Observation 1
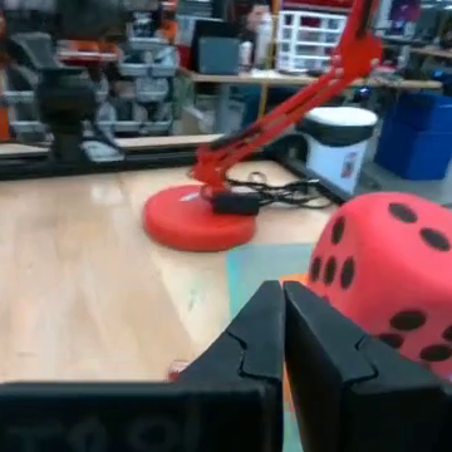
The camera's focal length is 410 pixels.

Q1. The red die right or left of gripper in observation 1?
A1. right

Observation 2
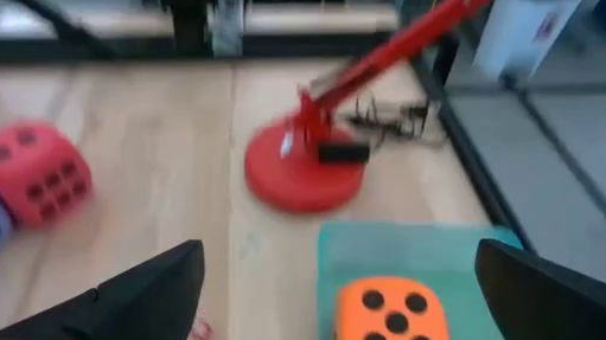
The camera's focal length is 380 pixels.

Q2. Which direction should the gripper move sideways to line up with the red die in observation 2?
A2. left

